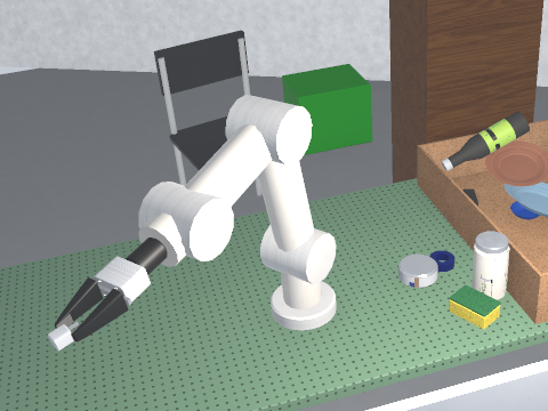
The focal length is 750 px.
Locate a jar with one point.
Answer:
[491,264]

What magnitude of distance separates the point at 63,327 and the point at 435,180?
107.8 centimetres

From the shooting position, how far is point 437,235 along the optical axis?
1776 millimetres

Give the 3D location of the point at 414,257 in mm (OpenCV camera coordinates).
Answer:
(314, 115, 1652)

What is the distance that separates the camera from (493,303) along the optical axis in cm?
149.0

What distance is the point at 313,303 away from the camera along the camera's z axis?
1.539 metres

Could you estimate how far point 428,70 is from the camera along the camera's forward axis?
2.871 meters

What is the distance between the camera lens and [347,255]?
1745mm

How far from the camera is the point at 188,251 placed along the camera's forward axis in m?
1.173

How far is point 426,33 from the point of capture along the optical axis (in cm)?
280.2

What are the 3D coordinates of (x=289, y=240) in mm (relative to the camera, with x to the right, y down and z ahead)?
(30, 67, 1441)

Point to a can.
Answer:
[418,271]

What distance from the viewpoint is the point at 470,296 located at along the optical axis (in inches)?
59.63

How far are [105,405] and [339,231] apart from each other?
0.707 meters

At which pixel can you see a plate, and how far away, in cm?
(546, 200), 182.5 cm
